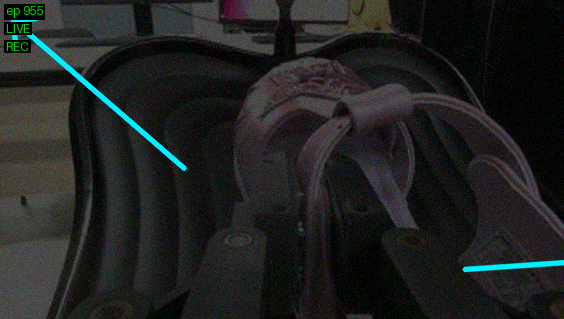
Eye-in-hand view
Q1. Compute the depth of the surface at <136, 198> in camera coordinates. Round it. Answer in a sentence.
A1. It's about 0.19 meters away.

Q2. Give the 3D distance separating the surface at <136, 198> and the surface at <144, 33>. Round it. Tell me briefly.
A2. About 1.61 meters.

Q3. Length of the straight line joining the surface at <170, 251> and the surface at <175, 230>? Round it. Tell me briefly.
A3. Around 0.01 meters, point to point.

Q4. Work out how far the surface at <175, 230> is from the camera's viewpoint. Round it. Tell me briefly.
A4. 0.18 meters.

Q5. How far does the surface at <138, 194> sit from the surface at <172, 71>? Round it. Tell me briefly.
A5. Around 0.10 meters.

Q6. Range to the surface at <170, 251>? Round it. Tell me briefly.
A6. Around 0.18 meters.

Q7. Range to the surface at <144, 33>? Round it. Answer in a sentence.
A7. That's 1.61 meters.

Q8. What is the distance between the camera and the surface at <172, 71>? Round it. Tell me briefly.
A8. Looks like 0.25 meters.

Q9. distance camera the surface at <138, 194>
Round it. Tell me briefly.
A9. Roughly 0.19 meters.

